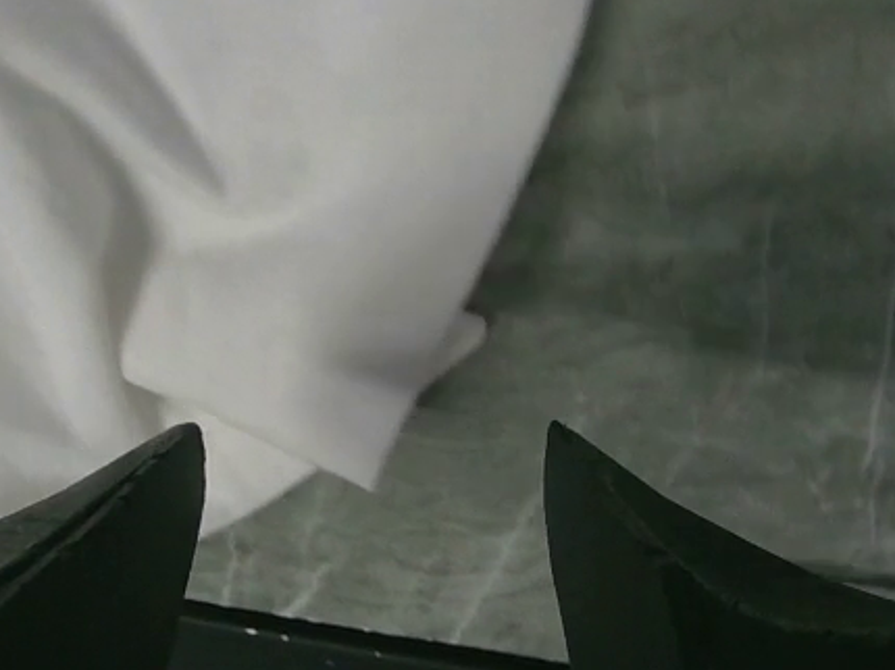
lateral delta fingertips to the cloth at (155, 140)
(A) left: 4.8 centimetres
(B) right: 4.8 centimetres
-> (A)
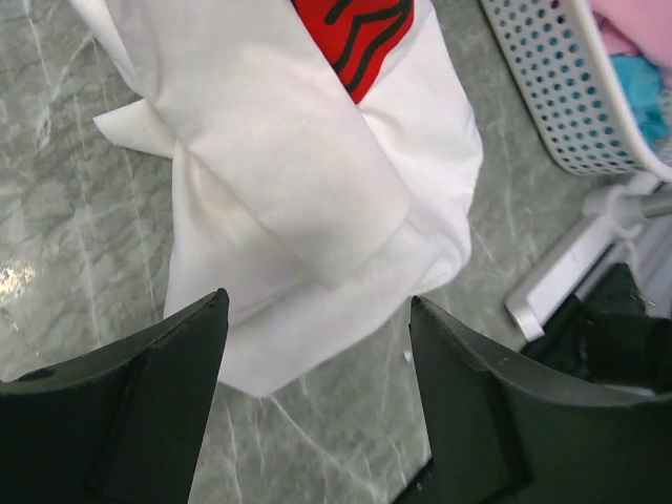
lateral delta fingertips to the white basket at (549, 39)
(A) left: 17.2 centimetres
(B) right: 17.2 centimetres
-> (B)
